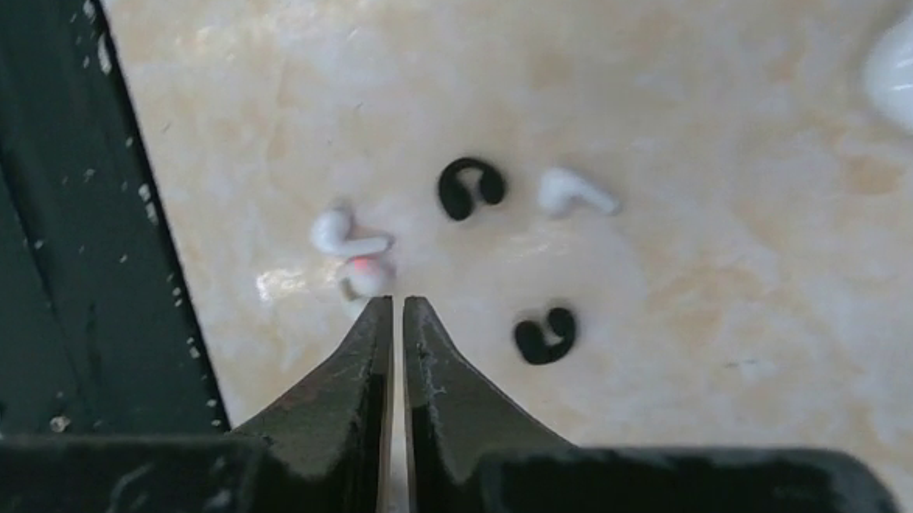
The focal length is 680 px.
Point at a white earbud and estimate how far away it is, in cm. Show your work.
Pixel: (574, 193)
Edges: (538, 191), (607, 191)
Span in pixels = 607 - 538 = 69 px
Physical span ≈ 2.6 cm
Depth = focal length · physical span / span in pixels = 680 · 2.6 / 69 = 25.6 cm
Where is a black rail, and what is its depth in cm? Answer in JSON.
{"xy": [6, 136], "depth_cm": 28.7}
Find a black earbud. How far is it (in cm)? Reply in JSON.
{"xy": [470, 187], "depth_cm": 26.5}
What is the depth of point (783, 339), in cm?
26.5
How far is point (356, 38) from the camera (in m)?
0.26
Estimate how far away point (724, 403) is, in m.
0.28
